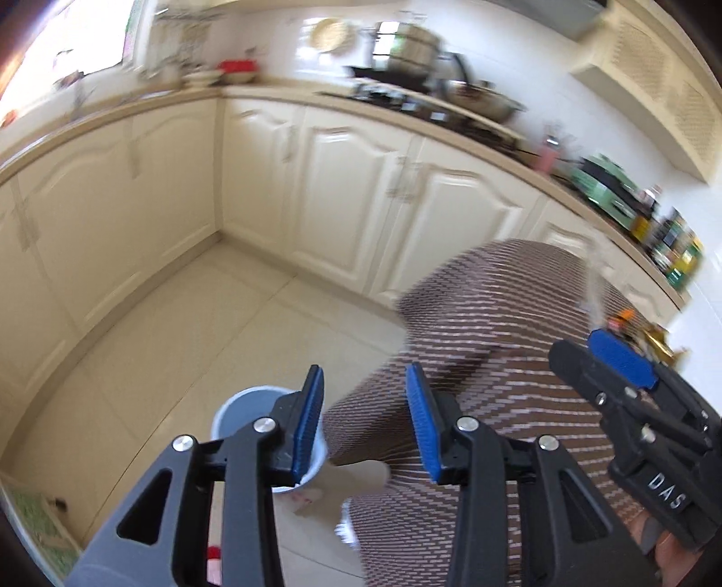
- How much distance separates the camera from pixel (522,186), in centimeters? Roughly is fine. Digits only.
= 64
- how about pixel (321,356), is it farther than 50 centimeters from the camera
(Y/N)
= Y
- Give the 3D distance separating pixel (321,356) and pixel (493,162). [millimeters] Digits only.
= 833
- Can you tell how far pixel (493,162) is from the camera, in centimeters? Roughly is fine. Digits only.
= 63
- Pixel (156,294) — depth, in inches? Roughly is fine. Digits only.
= 38
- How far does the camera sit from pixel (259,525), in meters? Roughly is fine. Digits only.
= 0.04
